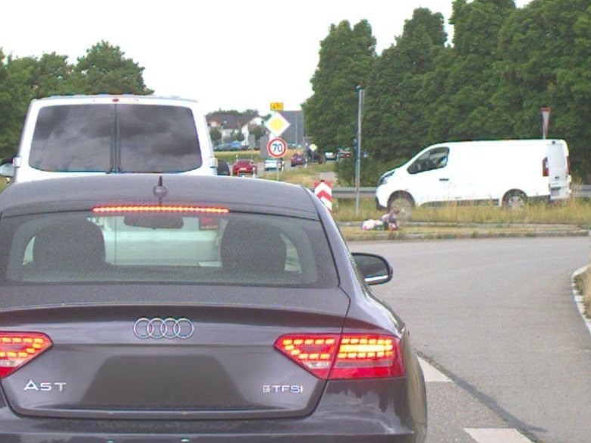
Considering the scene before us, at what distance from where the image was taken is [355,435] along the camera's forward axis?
26.7 feet

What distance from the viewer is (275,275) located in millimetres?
8881

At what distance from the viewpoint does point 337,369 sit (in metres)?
8.17

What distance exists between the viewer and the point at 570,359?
18645 mm

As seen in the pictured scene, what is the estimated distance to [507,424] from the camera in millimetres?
14363

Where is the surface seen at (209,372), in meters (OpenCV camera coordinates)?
(-0.27, 0.47, 8.12)

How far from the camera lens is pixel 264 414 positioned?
26.6ft

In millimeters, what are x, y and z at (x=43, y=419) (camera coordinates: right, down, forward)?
(-788, 617, 8113)

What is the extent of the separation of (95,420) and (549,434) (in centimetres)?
619

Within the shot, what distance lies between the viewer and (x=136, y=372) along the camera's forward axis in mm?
8119

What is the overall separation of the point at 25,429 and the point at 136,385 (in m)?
0.39

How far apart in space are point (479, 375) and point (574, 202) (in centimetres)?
4245

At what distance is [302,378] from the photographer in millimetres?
8121

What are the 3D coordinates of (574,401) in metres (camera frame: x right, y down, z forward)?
(1.67, 1.07, 15.66)

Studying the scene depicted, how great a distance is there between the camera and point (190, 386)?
26.9 ft
